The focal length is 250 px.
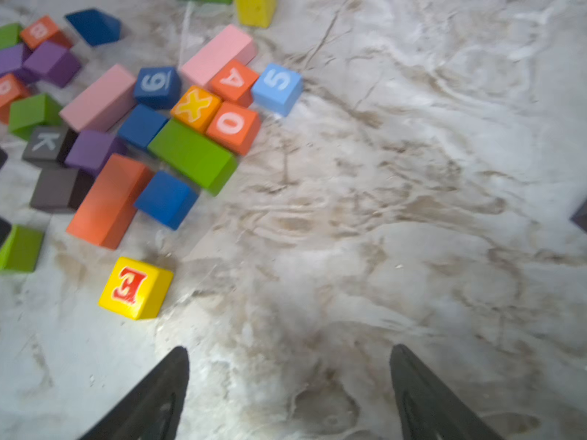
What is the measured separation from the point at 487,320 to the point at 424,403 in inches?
4.21

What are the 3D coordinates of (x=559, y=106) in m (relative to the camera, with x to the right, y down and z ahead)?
(0.201, -0.080, 0.190)

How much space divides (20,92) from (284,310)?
0.27 m

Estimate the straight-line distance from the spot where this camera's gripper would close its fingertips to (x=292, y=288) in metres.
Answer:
0.06

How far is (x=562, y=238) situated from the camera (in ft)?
0.53

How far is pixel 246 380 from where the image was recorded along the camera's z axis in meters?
0.14

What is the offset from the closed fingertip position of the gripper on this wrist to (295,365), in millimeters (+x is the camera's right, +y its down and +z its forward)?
(2, 30, 51)

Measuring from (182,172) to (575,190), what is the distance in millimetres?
270

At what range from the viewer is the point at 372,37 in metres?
0.22

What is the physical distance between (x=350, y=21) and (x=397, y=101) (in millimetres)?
92

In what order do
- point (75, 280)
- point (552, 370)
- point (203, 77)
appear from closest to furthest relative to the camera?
point (552, 370) → point (75, 280) → point (203, 77)

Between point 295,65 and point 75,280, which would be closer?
point 75,280

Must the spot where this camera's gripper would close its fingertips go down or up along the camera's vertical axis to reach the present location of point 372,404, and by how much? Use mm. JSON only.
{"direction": "down", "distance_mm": 46}

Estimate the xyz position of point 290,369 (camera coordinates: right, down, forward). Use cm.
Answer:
(-0.2, 8.2, 14.6)

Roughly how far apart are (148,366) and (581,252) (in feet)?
0.91

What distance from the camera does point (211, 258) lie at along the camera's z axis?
168 millimetres

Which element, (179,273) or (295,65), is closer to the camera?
(179,273)

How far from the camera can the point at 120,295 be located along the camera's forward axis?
0.472 feet

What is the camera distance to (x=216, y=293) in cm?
16.1

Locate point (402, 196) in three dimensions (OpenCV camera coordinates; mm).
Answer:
(76, -15, 174)

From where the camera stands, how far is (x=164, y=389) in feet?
0.26

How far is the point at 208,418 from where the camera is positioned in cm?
14.0

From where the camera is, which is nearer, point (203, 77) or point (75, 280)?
point (75, 280)

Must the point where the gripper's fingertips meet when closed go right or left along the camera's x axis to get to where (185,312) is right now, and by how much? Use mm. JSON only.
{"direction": "left", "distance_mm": 69}

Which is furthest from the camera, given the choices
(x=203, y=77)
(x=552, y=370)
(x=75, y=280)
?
(x=203, y=77)

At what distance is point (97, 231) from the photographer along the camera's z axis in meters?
0.16

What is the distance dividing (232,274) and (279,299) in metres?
0.04
